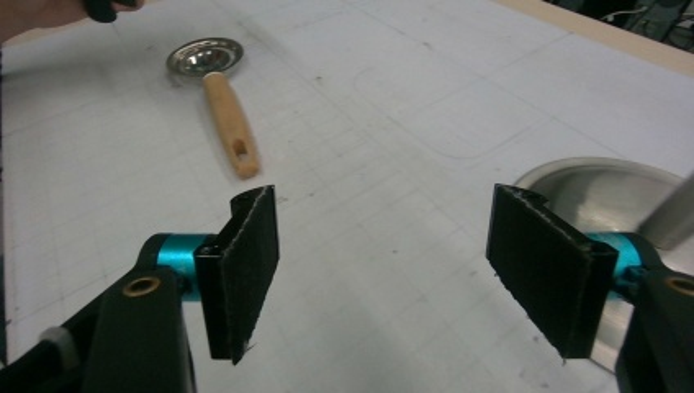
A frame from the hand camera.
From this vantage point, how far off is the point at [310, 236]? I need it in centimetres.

22 centimetres

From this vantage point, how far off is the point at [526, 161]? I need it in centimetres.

25 centimetres

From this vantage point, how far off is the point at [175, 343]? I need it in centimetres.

5 centimetres

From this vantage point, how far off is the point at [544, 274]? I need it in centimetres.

8 centimetres

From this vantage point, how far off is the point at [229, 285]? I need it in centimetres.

7 centimetres

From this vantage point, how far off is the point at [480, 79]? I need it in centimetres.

31 centimetres

